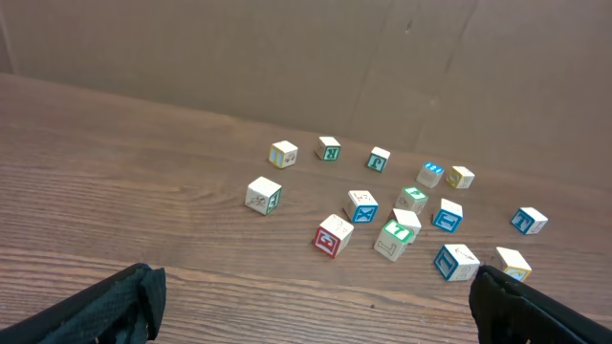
Would pulling the block at 455,262 toward the pale wooden cube at 283,151 mean dragging it to the right in the image?
no
With the camera turned upside down around its lens axis, which side of the pale wooden cube at 283,151 would the block at 455,262 be on, right or left?
left
If paint floods the photo upward from the bottom, does the block at 455,262 stay clear of it longer than the pale wooden cube at 283,151?
no
With image rows numbered from the top starting at zero, is the row number of the block at 455,262 larger than that of the pale wooden cube at 283,151?
yes
